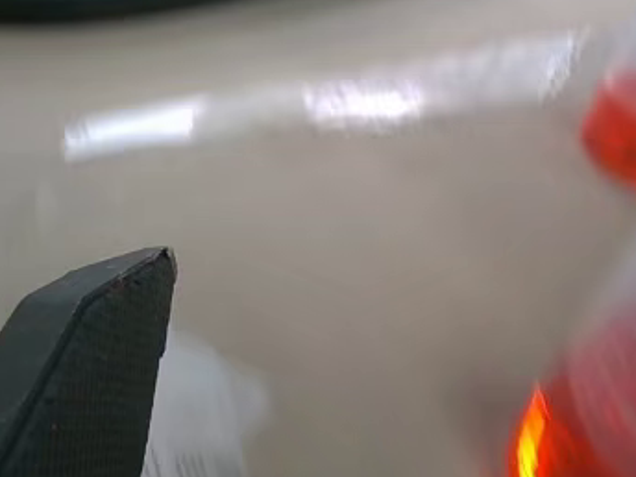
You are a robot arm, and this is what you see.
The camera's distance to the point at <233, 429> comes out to 19.6 cm.
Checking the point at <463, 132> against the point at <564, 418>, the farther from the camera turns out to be the point at <463, 132>.
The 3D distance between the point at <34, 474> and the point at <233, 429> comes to 13.5 cm.
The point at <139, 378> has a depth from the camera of 8.8 cm.
